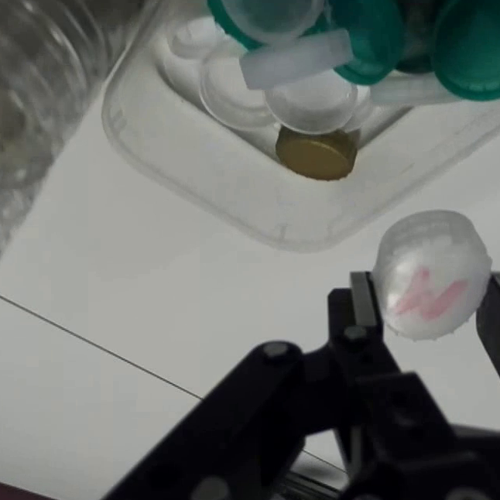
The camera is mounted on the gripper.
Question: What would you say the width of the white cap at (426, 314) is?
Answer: 3.6 cm

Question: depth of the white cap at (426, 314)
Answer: 16.5 cm

